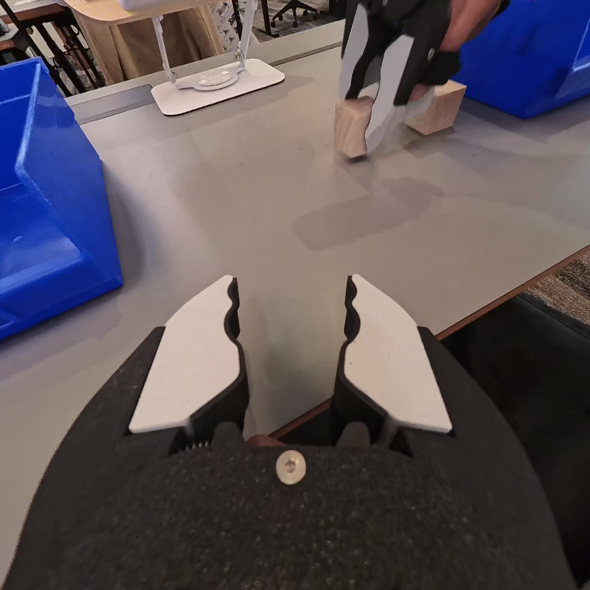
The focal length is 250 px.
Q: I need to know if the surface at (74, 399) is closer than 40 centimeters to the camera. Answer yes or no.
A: Yes
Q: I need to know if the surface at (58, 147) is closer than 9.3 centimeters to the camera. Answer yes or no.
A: No
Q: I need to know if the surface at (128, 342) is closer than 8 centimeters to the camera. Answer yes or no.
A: No
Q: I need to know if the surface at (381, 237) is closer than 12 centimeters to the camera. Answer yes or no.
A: No
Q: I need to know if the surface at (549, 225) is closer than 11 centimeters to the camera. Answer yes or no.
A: No
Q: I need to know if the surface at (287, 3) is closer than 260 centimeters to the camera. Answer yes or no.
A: No
